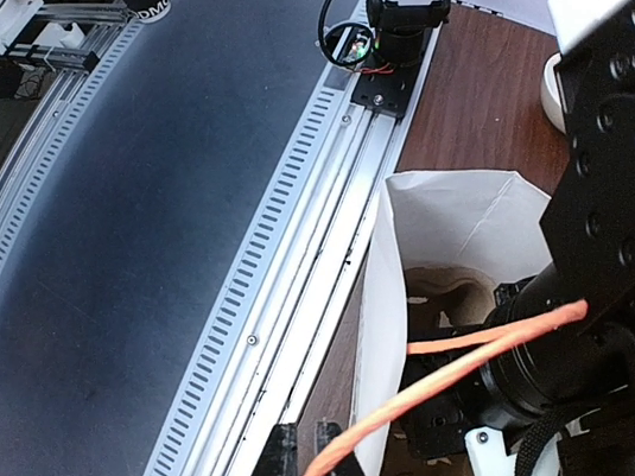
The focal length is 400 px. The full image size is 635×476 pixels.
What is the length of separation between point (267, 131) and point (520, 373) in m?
0.407

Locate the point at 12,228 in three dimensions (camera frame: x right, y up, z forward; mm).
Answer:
(-443, 10, 469)

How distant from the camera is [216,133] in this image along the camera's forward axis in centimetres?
47.9

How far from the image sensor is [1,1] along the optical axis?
0.527 meters

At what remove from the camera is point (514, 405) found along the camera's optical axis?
14.3 cm

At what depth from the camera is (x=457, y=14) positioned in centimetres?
51.3

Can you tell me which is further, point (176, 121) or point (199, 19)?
point (199, 19)

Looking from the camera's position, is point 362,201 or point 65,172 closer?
point 362,201

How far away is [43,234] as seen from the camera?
0.461 meters

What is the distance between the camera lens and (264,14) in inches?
21.14

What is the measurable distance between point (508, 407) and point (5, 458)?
23.29 inches

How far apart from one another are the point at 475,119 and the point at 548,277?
38.4 centimetres

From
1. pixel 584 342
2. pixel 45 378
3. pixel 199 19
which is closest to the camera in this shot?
pixel 584 342

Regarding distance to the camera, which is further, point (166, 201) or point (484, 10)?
point (484, 10)

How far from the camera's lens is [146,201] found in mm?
459

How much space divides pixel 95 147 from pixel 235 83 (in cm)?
21.6

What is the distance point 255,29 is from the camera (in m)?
0.529

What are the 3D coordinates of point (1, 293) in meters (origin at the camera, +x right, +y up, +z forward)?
(-0.441, -0.083, 0.441)

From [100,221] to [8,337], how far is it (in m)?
0.215

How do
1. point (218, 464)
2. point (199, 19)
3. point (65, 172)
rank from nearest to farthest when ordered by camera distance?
point (218, 464)
point (65, 172)
point (199, 19)

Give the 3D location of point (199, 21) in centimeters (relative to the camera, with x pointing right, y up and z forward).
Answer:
(-18.1, 33.6, 54.7)

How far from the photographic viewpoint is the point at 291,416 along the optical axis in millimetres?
376

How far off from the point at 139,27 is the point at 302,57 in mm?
300
